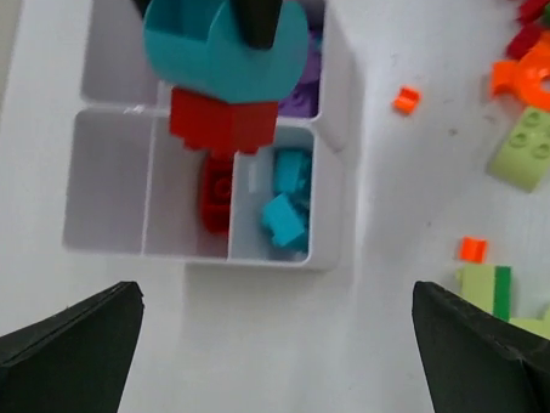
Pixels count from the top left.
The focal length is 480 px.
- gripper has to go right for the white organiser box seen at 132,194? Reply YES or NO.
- NO
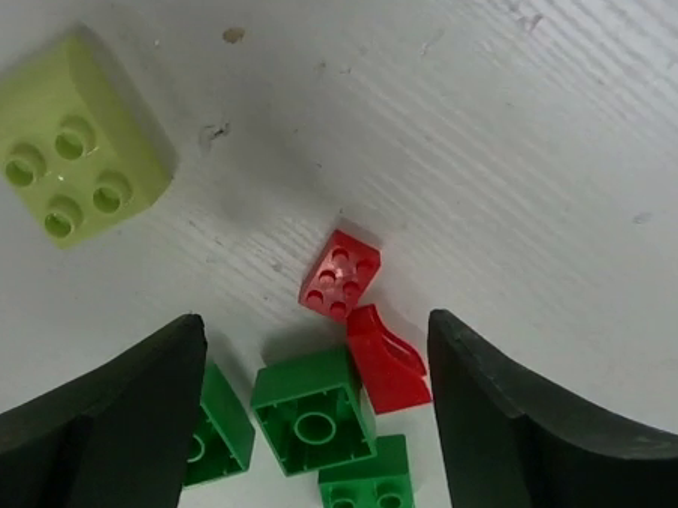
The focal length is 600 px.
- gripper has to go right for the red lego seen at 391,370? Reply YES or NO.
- YES
